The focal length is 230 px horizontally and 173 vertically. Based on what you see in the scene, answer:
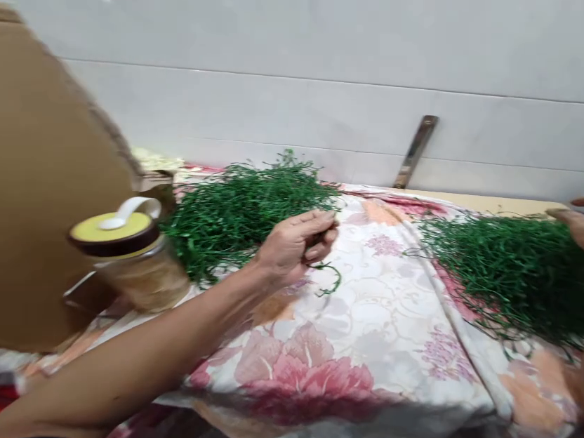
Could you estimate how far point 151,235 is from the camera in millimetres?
263

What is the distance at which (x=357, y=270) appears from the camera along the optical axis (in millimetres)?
382

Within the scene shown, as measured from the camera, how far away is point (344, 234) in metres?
0.467

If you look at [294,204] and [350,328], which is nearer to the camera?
[350,328]

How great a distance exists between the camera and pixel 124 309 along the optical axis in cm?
37.3

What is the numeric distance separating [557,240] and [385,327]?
1.002ft

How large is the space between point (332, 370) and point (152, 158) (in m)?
0.796

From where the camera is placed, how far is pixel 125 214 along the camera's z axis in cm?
26.4

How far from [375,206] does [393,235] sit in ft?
0.425

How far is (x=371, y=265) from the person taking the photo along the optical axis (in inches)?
15.29

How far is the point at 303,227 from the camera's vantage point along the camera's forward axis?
10.22 inches

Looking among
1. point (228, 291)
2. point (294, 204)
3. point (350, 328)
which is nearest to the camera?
point (228, 291)

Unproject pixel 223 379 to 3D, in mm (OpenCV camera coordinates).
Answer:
(-74, 240, 275)

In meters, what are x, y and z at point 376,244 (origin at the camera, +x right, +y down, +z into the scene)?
(0.172, 0.070, 0.437)

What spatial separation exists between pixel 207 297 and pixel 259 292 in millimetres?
53

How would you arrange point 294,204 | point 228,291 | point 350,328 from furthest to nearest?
point 294,204 > point 350,328 > point 228,291

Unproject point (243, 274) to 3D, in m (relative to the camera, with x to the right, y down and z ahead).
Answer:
(-0.050, 0.080, 0.257)

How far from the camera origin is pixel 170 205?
1.465 ft

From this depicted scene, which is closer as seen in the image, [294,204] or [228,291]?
[228,291]

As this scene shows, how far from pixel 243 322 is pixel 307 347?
97 millimetres

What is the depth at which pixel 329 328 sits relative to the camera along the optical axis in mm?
304

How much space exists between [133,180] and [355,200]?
17.35 inches
